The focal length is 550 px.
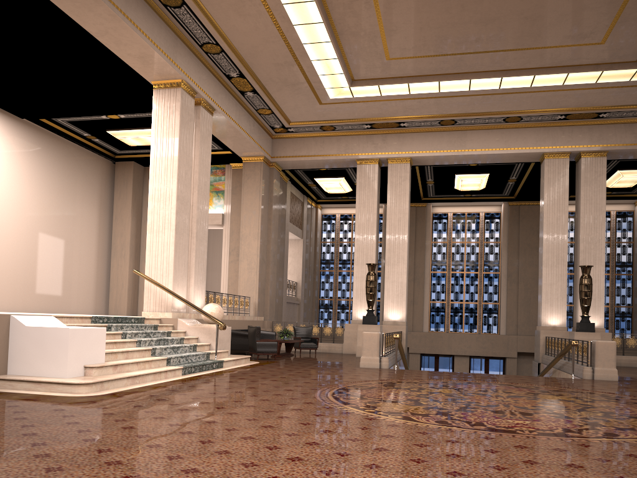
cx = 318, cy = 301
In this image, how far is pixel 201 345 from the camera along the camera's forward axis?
37.8 feet

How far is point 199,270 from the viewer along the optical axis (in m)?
13.6

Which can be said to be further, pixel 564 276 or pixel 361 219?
pixel 361 219

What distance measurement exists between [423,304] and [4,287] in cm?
1601

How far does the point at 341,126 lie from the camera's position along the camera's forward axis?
17474 millimetres

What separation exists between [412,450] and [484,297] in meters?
20.7

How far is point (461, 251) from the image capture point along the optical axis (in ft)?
79.7

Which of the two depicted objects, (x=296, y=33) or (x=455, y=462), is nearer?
(x=455, y=462)

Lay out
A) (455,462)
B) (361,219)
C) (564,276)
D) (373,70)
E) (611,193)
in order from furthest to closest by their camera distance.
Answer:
1. (611,193)
2. (361,219)
3. (564,276)
4. (373,70)
5. (455,462)

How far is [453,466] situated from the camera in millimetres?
3954

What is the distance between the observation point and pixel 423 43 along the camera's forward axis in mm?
12558

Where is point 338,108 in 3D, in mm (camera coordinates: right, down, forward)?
(598, -5717, 16214)

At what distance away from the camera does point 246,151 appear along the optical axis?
17518mm

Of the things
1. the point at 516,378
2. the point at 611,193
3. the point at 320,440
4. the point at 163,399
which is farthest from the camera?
the point at 611,193

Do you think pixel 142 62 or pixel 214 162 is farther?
pixel 214 162

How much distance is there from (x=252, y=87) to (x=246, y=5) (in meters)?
3.71

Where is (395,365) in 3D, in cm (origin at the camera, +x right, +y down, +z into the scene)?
(173, 142, 1225)

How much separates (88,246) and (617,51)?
16.0 metres

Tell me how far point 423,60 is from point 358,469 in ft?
39.7

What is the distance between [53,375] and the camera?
7.25 m

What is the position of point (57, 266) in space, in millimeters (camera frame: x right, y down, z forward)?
(-7994, -1079, 16788)

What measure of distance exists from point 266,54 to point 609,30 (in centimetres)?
758

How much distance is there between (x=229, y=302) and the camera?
15977 millimetres
